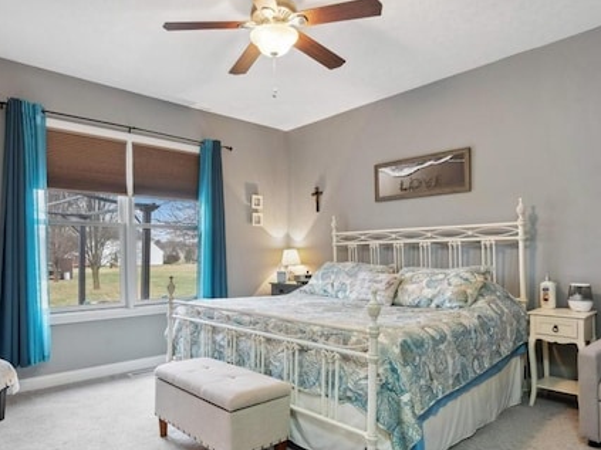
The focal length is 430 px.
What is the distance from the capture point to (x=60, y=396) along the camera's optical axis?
3417mm

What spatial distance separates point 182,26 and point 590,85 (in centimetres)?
308

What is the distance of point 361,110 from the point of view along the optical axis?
16.6 feet

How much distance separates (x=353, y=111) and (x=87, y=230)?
318 centimetres

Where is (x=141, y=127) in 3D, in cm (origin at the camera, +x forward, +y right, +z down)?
(446, -166, -101)

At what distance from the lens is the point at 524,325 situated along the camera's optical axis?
349 centimetres

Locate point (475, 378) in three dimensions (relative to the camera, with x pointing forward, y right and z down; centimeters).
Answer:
(277, 111, 98)

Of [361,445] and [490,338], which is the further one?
[490,338]

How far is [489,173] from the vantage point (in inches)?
159

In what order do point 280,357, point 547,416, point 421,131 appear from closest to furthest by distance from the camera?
point 280,357, point 547,416, point 421,131

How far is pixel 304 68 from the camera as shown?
13.1 feet

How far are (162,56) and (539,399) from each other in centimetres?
415

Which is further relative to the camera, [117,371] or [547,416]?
[117,371]

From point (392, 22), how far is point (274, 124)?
8.49 feet

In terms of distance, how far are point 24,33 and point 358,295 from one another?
3.37 m

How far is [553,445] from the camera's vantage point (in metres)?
2.70

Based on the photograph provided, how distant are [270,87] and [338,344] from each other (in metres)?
2.91

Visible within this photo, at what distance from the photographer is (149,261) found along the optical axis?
14.9ft

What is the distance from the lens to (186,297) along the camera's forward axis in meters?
4.84

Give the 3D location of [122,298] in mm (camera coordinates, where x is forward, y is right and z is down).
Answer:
(4295, -1838, 766)

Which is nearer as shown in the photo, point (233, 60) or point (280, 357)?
point (280, 357)

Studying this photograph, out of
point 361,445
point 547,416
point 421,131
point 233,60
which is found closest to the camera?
point 361,445

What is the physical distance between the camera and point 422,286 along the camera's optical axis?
11.5 feet
